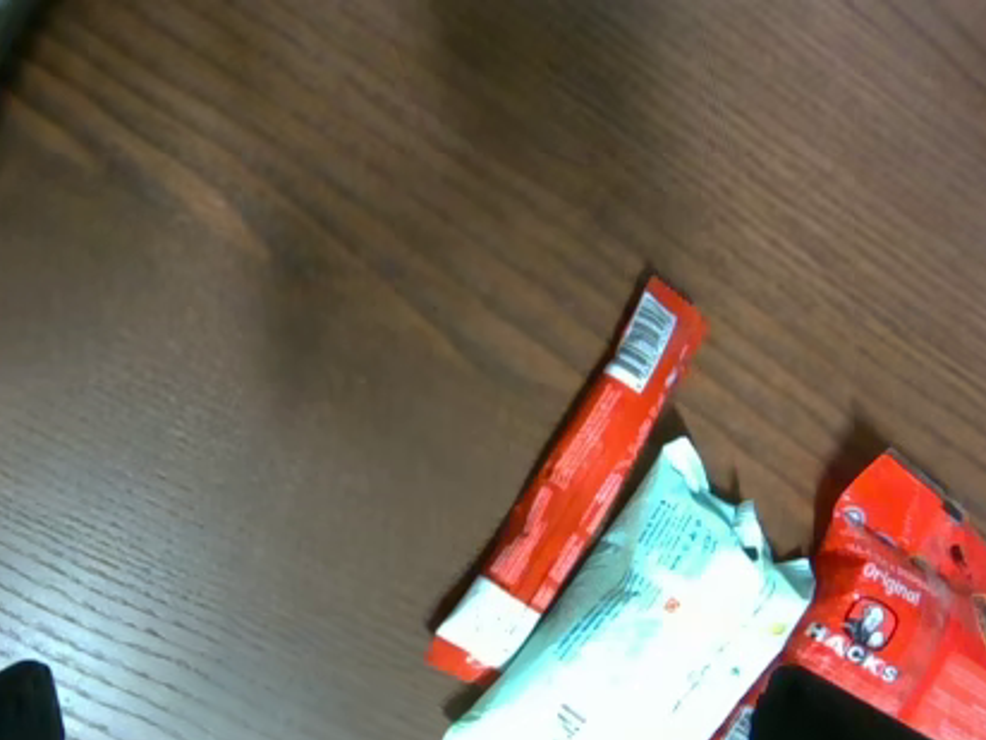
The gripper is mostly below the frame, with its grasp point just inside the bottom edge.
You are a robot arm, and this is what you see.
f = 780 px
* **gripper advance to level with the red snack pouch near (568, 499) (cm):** 16.1
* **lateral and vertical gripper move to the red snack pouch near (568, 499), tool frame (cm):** 5.8 to the right, 6.7 down
